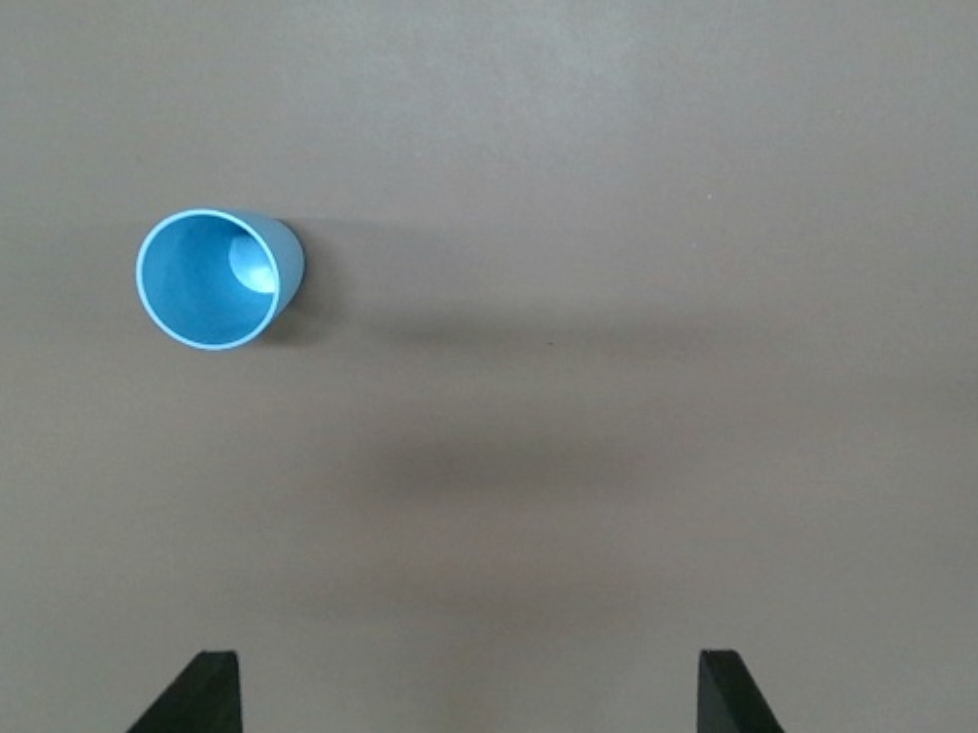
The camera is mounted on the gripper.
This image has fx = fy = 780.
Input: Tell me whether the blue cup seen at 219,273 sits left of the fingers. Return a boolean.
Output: true
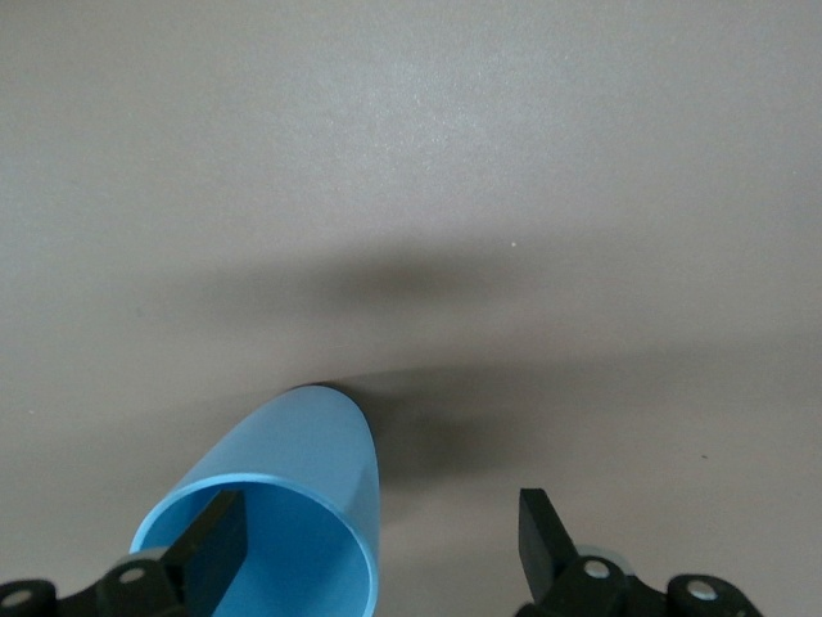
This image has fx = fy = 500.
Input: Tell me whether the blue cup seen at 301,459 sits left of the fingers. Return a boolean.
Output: true
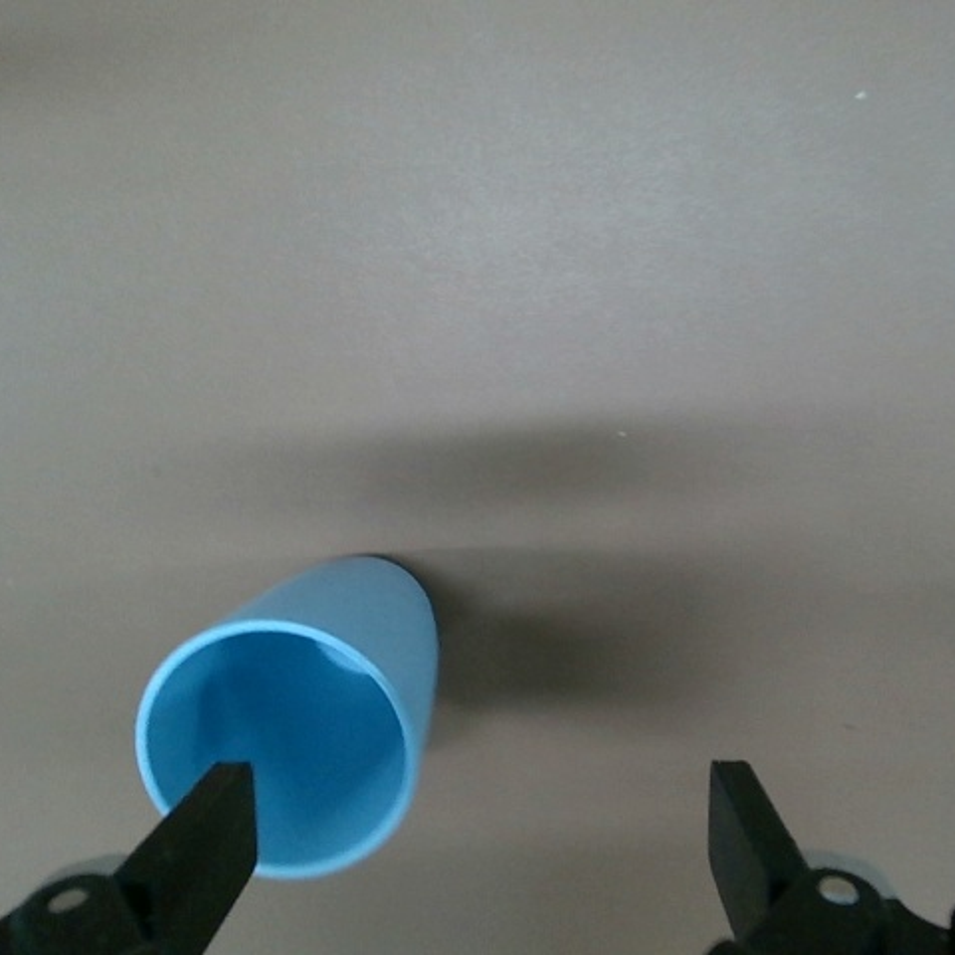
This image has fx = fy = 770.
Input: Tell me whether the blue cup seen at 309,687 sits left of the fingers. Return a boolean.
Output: true
